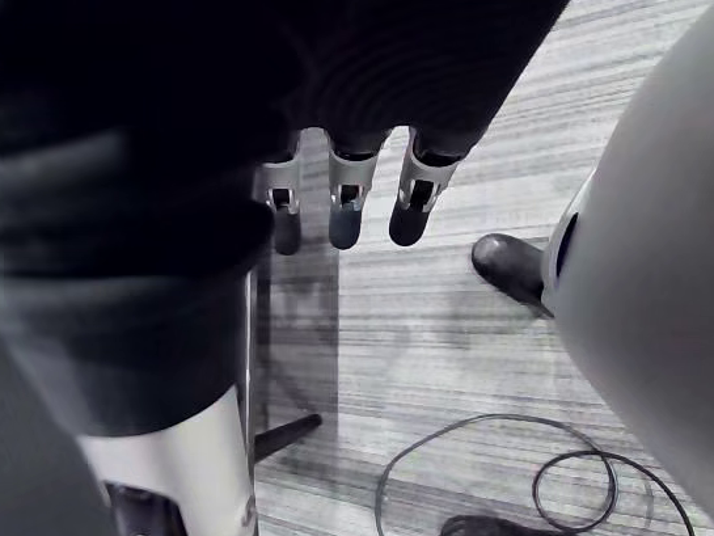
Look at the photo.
- Work out how far the striped floor at (444, 341) is from the camera's viewpoint.
A. 22.9in
B. 11.1in
C. 32.8in
D. 15.9in
- A
- Give me the range from the camera to the surface at (388, 366).
A. 79.9in
B. 24.1in
C. 43.9in
- B
- If I'm looking through this camera, how far away is the surface at (277, 471)?
A. 78.7in
B. 27.1in
C. 46.2in
D. 15.9in
- B
- I'd like the distance from the camera to the surface at (220, 505).
A. 2.8in
B. 1.9in
- A
- how far is the striped floor at (444, 341) from the surface at (277, 471) in real life
A. 15.4in
B. 10.9in
- A
- How far away from the viewer does the surface at (636, 219) sit?
A. 8.7in
B. 4.7in
C. 30.0in
D. 16.1in
- B
